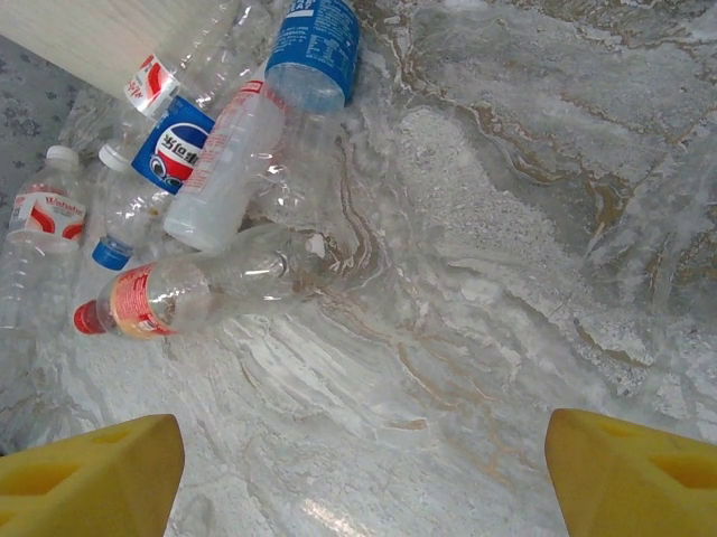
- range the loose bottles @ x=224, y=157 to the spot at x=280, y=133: 5.1cm
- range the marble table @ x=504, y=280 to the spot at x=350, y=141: 17.0cm
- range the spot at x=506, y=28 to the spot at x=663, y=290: 20.8cm
